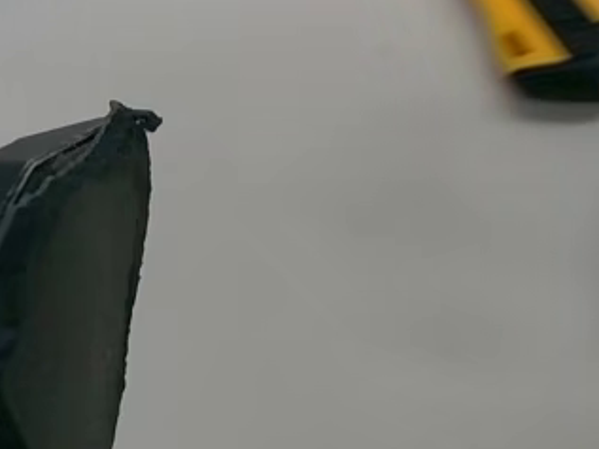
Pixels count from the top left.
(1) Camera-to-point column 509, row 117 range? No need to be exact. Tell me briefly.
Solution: Close to 220 millimetres.
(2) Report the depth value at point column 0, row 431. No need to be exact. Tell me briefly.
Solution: I'd say 60 millimetres.
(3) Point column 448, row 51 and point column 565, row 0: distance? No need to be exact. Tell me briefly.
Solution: Straight line: 41 millimetres.
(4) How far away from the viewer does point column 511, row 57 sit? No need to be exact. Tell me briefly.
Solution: Estimated at 223 millimetres.
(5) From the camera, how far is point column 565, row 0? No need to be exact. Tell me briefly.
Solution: 217 millimetres or so.
